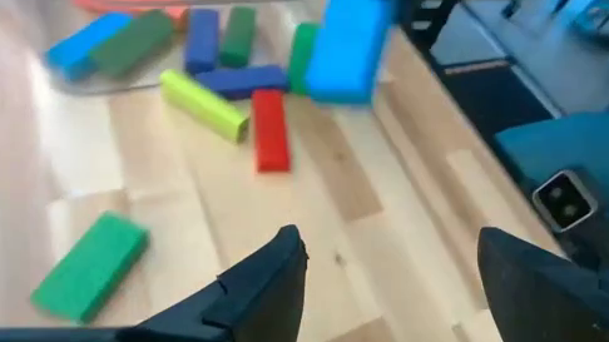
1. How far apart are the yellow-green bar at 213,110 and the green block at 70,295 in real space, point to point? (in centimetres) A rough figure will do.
roughly 15 cm
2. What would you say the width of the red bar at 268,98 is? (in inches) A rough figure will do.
roughly 1 in
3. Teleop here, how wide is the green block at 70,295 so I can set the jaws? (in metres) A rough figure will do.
roughly 0.03 m
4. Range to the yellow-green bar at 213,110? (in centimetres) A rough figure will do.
roughly 31 cm
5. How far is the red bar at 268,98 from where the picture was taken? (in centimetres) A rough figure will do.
roughly 34 cm
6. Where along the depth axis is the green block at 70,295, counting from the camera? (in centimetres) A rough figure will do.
roughly 22 cm
